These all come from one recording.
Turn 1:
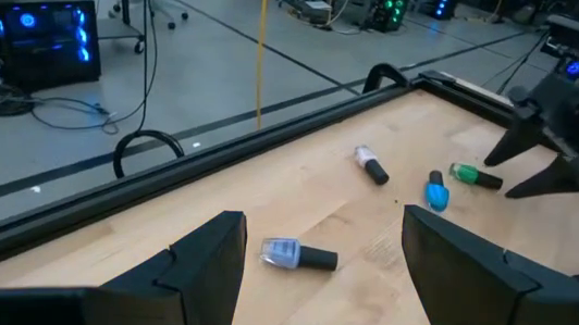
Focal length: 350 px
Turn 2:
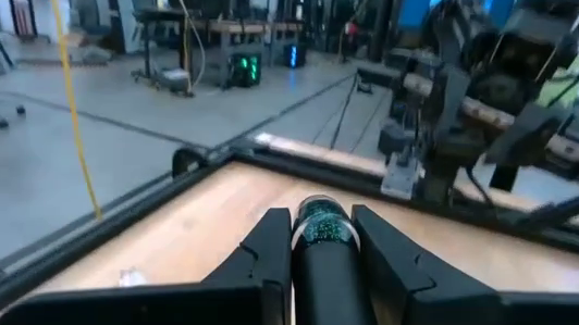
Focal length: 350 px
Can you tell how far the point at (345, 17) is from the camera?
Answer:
5.56 metres
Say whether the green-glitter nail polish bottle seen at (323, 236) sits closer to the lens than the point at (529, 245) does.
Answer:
Yes
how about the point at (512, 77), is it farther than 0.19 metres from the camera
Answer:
Yes
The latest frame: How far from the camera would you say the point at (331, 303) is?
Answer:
0.07 metres
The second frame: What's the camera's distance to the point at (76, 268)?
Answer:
0.38 metres
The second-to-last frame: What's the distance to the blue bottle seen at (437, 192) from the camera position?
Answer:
0.39 metres
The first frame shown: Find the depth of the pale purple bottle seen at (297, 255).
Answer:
0.29 metres
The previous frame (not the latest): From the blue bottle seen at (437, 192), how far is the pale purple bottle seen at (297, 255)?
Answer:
0.19 metres
